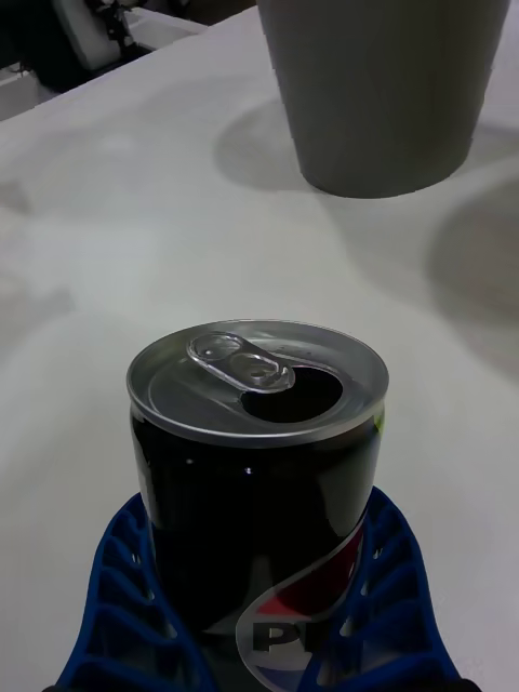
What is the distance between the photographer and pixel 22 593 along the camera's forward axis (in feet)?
0.71

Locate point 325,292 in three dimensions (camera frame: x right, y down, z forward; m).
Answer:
(0.050, -0.040, 0.302)

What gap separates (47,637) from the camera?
200 mm

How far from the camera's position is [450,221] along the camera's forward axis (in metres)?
0.32

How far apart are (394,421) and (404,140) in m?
0.21

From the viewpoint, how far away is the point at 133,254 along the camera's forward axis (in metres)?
0.38

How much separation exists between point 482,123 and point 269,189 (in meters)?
0.21

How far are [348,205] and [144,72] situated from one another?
0.56m

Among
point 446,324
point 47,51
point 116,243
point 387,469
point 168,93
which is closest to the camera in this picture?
point 387,469

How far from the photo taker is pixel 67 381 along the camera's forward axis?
30.3cm

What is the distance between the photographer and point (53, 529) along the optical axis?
234 millimetres

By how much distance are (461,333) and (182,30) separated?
2.90 meters

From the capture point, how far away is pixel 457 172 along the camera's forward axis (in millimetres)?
353

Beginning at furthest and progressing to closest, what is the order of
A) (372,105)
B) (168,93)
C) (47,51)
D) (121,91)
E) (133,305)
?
1. (47,51)
2. (121,91)
3. (168,93)
4. (133,305)
5. (372,105)

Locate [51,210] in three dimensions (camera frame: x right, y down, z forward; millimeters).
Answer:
(-229, -156, 473)

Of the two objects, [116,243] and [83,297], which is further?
[116,243]

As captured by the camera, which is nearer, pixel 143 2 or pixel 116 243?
pixel 116 243

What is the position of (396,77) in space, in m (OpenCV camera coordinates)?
(0.094, -0.180, 0.278)

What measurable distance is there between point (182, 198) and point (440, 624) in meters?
0.40

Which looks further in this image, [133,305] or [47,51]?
[47,51]

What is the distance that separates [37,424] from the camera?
0.932 feet

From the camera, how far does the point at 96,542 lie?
22.4 centimetres

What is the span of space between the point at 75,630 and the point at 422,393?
0.700 ft
